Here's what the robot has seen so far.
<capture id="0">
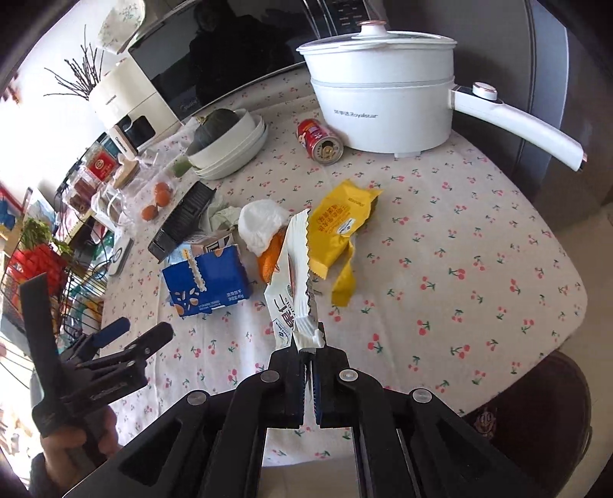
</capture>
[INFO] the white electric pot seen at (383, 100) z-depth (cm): 22.0
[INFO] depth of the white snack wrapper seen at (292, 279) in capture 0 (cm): 12.3
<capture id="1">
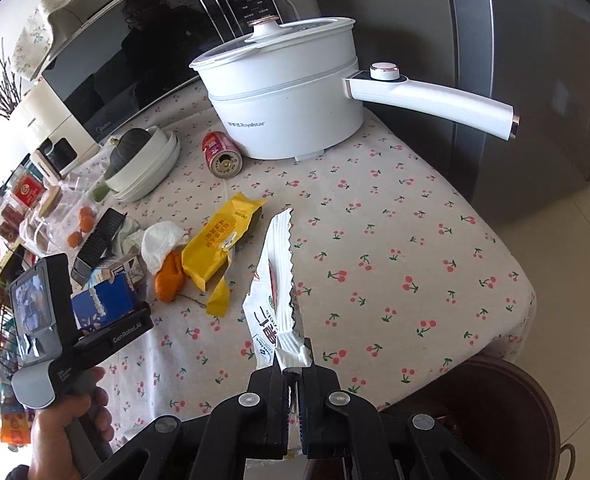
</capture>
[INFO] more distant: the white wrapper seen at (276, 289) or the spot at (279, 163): spot at (279, 163)
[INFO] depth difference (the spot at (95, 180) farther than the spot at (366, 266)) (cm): 28.0
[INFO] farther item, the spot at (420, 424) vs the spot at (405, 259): spot at (405, 259)
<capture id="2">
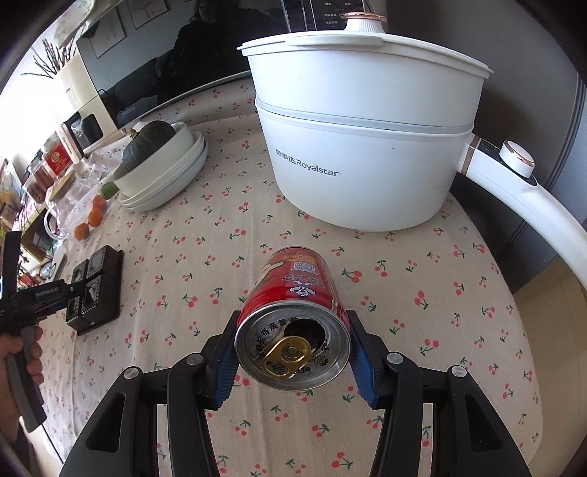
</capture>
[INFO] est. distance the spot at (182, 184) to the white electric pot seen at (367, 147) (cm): 26.0
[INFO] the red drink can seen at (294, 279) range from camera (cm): 10.0
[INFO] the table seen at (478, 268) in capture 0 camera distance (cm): 18.8
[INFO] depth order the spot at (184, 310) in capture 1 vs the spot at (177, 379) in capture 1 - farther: spot at (184, 310) in capture 1
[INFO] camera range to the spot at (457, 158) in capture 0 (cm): 26.6
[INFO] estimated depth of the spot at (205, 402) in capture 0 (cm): 6.3
